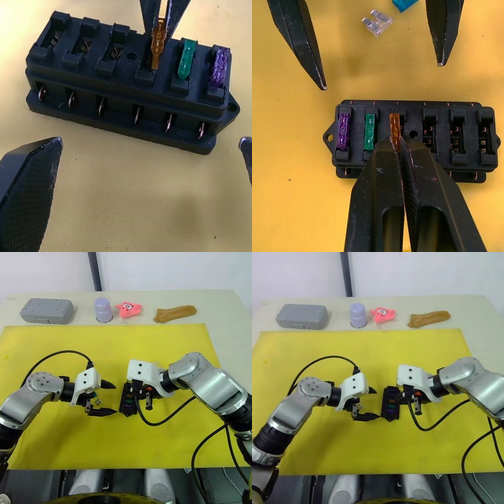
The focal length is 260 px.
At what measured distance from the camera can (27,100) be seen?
125 mm

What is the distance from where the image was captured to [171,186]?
11.6 centimetres

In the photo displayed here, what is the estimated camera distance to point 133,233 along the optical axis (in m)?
0.106

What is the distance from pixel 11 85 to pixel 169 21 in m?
0.088

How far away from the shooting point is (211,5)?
174mm

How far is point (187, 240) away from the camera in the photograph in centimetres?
10.5

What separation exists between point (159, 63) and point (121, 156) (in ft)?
0.150

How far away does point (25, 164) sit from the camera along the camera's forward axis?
0.235 ft

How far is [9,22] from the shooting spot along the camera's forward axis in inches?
6.29

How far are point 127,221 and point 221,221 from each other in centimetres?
3.9

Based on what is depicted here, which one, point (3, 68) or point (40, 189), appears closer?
point (40, 189)

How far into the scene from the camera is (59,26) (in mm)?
123

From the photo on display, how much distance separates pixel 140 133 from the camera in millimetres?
122

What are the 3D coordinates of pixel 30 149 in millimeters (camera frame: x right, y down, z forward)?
(-30, 7, 81)

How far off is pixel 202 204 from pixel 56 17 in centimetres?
10.6

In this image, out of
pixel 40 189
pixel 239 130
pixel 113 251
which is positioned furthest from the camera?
pixel 239 130

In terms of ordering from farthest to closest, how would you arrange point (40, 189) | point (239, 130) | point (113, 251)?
1. point (239, 130)
2. point (113, 251)
3. point (40, 189)

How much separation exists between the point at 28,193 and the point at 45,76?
6.1 centimetres

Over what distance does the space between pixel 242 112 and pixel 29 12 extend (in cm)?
14.1

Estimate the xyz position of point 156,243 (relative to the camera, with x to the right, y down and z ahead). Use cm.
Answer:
(1.2, 4.6, 10.4)

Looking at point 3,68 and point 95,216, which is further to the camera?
point 3,68

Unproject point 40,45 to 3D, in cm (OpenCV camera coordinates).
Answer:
(-3.8, -3.6, 11.6)
